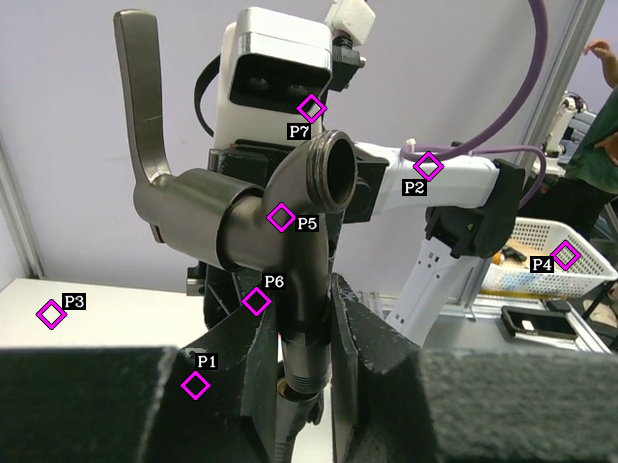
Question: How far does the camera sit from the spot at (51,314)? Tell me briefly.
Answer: About 30 inches.

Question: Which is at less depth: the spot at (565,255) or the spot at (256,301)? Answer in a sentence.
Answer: The closer one is the spot at (256,301).

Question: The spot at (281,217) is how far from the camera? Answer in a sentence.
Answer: I'd estimate 4 inches.

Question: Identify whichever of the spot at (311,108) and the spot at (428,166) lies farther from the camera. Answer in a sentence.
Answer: That would be the spot at (428,166).

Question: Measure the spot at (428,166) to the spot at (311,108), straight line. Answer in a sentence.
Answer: My estimate is 8 inches.

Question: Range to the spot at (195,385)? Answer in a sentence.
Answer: It's roughly 2 inches from the lens.

